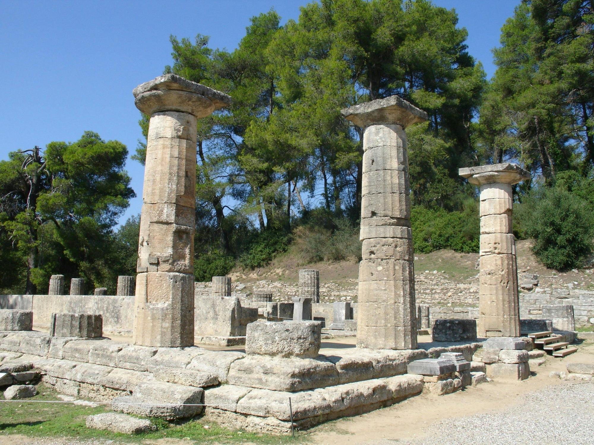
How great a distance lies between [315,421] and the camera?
5391 millimetres

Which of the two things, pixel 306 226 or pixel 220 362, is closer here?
pixel 220 362

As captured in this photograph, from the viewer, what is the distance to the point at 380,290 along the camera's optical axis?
7.78 m

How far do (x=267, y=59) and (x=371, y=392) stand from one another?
26.7 metres

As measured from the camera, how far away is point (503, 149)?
27828 mm

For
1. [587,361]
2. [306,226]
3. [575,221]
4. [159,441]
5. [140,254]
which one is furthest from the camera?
[306,226]

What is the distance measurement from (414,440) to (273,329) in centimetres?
194

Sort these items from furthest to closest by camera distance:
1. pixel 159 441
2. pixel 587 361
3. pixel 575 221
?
pixel 575 221
pixel 587 361
pixel 159 441

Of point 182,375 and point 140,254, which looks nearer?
point 182,375

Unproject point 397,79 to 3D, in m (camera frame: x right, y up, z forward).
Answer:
(5.49, 7.84, 28.17)

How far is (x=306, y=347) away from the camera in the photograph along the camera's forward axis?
235 inches

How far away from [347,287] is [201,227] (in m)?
11.3

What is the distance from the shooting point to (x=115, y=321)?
44.3 feet

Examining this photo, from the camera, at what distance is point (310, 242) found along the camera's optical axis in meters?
28.3

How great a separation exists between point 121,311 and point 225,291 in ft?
22.8

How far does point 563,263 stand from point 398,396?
1741 centimetres

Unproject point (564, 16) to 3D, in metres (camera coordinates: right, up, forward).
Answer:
(13.33, 10.29, 25.64)

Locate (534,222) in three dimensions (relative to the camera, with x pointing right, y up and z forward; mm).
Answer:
(10480, 20, 22688)

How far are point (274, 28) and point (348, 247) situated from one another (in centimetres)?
1516

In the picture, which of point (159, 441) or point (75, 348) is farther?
point (75, 348)

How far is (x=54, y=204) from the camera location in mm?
25953

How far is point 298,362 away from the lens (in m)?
5.76

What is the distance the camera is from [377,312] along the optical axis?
305 inches
